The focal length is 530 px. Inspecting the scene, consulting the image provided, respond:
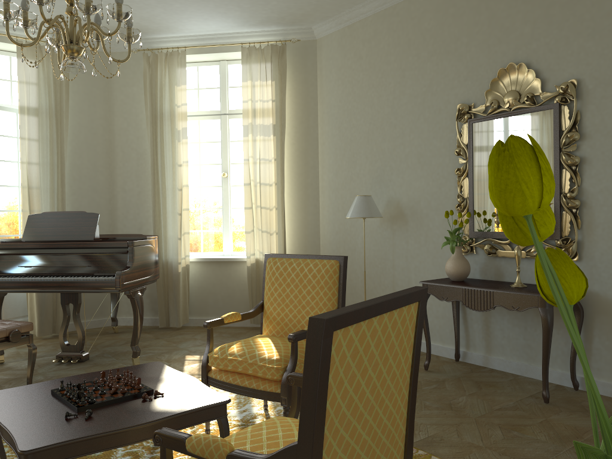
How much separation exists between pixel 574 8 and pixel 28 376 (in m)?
5.04

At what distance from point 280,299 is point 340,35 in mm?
3727

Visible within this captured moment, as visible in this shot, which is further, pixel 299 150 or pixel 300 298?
pixel 299 150

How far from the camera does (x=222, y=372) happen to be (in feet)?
10.4

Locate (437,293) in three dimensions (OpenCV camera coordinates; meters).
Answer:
(1.09, 0.53, 4.41)

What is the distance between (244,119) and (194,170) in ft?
3.60

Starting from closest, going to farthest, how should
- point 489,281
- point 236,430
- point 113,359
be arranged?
1. point 236,430
2. point 489,281
3. point 113,359

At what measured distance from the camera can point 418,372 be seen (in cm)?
183

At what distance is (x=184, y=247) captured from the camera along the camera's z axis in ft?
21.3

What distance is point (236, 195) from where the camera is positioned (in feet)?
22.7

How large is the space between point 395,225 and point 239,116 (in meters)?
2.67

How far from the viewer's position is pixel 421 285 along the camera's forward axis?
5221 millimetres

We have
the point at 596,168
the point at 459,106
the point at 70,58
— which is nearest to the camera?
the point at 70,58

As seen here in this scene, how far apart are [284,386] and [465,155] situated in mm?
2833

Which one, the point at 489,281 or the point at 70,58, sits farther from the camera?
the point at 489,281

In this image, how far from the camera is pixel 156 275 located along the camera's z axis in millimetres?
5215

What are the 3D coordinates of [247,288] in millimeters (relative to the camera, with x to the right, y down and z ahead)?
(-732, 739, 6590)

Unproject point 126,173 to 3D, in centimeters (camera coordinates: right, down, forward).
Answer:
(-229, -72, 676)

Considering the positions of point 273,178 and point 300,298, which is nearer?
point 300,298

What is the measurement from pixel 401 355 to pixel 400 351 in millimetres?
26

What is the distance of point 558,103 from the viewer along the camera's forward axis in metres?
4.03

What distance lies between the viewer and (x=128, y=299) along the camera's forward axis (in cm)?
680

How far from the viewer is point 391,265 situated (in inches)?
218
